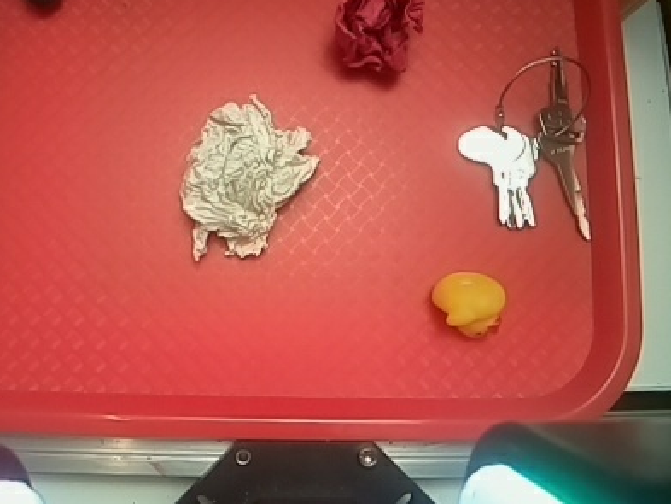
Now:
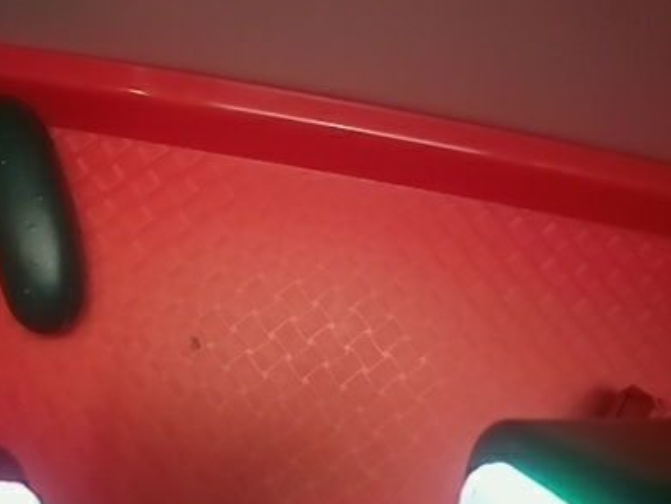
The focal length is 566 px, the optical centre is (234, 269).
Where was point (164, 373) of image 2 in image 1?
[110, 26]
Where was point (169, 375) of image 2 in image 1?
[113, 27]
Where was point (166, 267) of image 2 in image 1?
out of view
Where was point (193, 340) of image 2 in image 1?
[124, 8]
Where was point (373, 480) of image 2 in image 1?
[231, 65]
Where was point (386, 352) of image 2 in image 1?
[231, 0]
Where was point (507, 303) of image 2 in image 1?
out of view
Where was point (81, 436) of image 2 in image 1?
[69, 64]
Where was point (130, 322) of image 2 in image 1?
[88, 3]
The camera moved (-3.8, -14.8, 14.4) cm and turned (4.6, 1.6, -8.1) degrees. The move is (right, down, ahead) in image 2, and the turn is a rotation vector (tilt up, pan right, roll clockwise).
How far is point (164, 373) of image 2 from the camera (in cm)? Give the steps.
Match in image 1: (110, 26)
Lens distortion: small
With the camera's turn undone = (110, 26) rotated by (-4.6, -1.6, 8.1) degrees = (129, 61)
Shift in y = 61 - 373 = -312 px
Pixels from centre = 61 - 269 = -208 px
Depth = (focal length × move down - pixels from centre × move ahead) / shift = (566 × (-14.8) - (-208) × 14.4) / (-312) = (-8376.8 - (-2995.2)) / (-312) = -5381.6 / (-312) = 17.2 cm
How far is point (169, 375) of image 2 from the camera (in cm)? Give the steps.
Match in image 1: (113, 27)
Lens distortion: small
With the camera's turn undone = (113, 27) rotated by (-4.6, -1.6, 8.1) degrees = (132, 63)
Shift in y = 63 - 375 = -312 px
Pixels from centre = 63 - 269 = -206 px
Depth = (focal length × move down - pixels from centre × move ahead) / shift = (566 × (-14.8) - (-206) × 14.4) / (-312) = (-8376.8 - (-2966.4)) / (-312) = -5410.4 / (-312) = 17.3 cm
